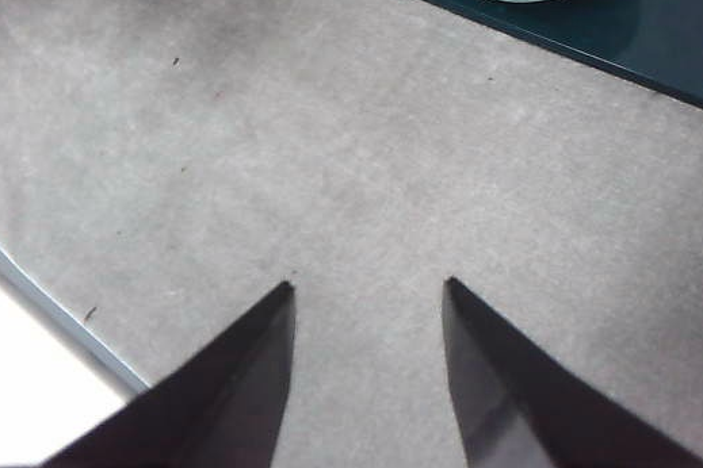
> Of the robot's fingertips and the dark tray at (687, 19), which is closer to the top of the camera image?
the dark tray at (687, 19)
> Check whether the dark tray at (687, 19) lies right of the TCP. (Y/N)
Y
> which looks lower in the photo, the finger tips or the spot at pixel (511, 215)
the finger tips
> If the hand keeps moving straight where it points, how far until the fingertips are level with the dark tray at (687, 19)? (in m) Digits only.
0.203
